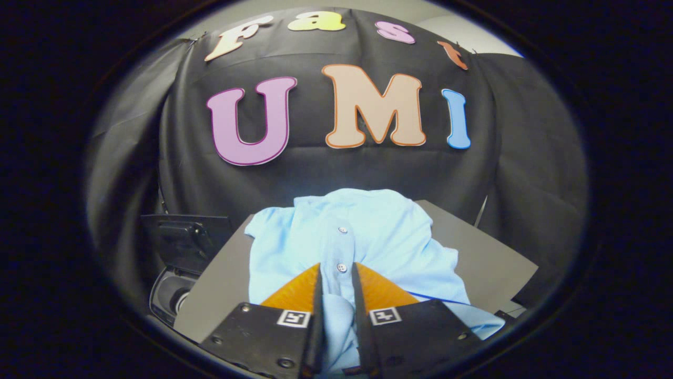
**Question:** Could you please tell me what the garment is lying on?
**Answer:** A flat grey board

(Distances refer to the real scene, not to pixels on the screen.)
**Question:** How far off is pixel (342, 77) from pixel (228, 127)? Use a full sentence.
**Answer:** Measured in 3D, the distance from pixel (228, 127) to pixel (342, 77) is 38.4 cm.

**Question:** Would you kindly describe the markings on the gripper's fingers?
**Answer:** Each finger has a square black-and-white marker on it.

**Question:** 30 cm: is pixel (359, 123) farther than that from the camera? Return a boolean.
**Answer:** true

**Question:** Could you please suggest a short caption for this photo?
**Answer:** Gripper reaching toward a blue shirt

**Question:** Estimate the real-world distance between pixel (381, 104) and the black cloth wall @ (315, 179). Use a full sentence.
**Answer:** The real-world distance between pixel (381, 104) and the black cloth wall @ (315, 179) is approximately 33.0 cm.

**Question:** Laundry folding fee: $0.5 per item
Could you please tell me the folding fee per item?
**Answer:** $0.5

